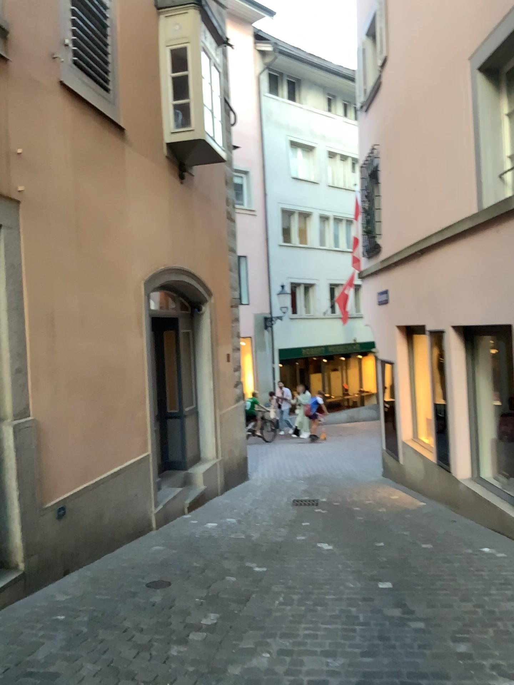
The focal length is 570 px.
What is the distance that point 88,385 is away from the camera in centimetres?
498

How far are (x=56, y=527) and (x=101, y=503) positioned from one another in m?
0.62

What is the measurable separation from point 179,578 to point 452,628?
2008mm

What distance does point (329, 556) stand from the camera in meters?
4.84

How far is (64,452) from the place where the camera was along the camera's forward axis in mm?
4574

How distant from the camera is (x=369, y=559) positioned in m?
4.74

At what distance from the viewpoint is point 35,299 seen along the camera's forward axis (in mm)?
4285

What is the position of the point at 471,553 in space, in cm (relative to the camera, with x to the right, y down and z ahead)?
(181, 184, 482)

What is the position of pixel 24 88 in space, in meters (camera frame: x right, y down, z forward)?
(-1.70, -1.81, 4.22)

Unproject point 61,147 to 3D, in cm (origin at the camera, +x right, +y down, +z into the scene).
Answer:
(-160, -155, 473)

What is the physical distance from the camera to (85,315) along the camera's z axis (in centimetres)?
500

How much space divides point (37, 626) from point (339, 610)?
1854 millimetres

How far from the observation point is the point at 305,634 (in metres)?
3.29

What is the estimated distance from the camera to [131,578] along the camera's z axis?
14.2 feet

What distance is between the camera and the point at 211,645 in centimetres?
318

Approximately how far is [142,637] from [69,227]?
316cm
